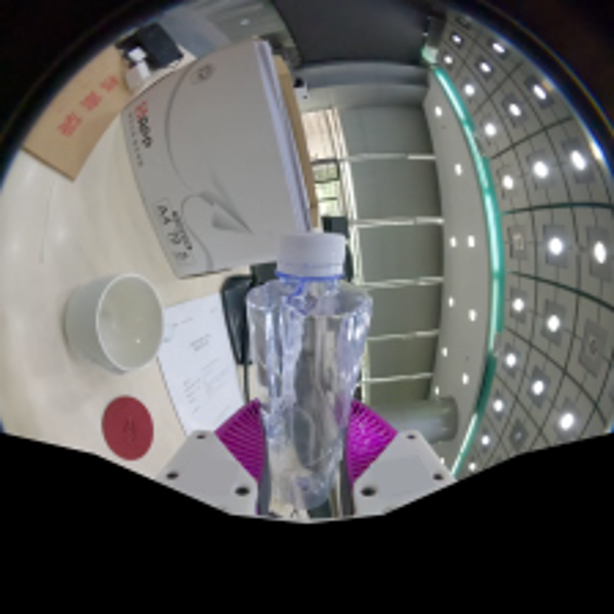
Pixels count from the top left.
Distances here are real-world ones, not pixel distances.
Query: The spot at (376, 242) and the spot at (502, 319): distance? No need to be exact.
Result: Just about 3.1 metres.
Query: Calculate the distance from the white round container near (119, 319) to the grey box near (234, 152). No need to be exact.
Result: The distance is about 0.2 metres.
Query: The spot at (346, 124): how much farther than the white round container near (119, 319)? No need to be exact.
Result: Close to 3.7 metres.
